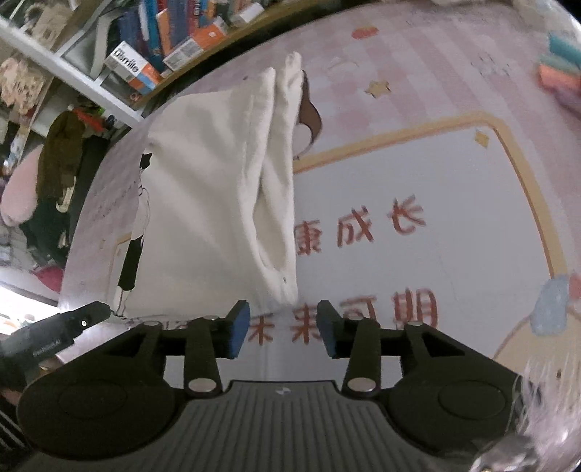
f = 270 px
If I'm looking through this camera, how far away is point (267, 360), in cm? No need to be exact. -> Its depth is about 19 cm.
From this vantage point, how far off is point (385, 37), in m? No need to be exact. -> 0.25 m.
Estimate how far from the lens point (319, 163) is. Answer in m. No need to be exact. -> 0.23 m, roughly.
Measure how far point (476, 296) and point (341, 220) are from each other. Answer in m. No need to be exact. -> Just about 0.11 m.
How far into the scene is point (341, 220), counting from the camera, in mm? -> Close to 199 mm.
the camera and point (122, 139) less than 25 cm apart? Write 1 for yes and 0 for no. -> 0
